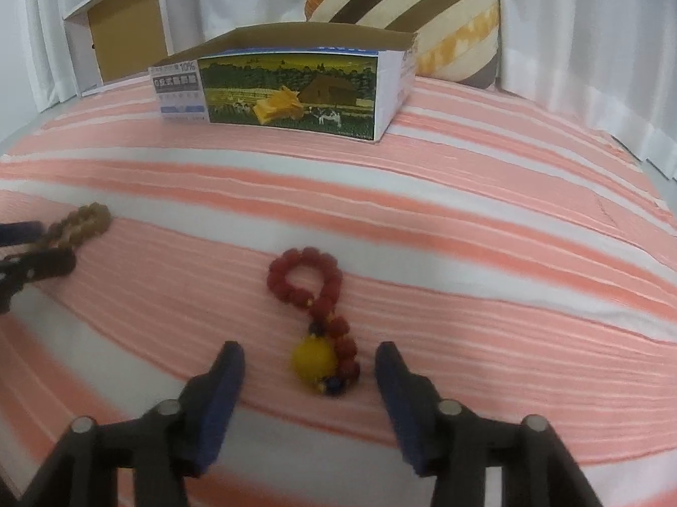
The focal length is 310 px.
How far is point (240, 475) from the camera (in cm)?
9.1
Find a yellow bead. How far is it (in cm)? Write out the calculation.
Position in the image: (314, 361)
Opposite edges: (295, 372), (332, 347)
Size in pixels = √((332 - 295)² + (372 - 347)²) = 45 px
Actual size ≈ 1.7 cm
Distance from the camera = focal length × actual size / size in pixels = 310 × 1.7 / 45 = 11.7 cm
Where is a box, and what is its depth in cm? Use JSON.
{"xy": [340, 79], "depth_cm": 22.3}
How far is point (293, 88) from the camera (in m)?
0.245
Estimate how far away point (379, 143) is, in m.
0.259
